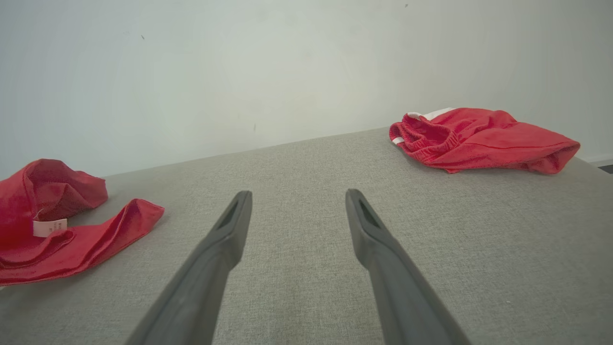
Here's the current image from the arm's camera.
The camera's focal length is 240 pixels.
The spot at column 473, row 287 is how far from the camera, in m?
0.170 m.
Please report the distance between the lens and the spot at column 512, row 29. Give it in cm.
49.6 cm.
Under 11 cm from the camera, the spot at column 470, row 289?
No.
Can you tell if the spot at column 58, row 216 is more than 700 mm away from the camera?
No.
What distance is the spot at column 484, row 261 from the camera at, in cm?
18.5 cm.
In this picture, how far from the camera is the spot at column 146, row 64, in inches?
20.8 in.
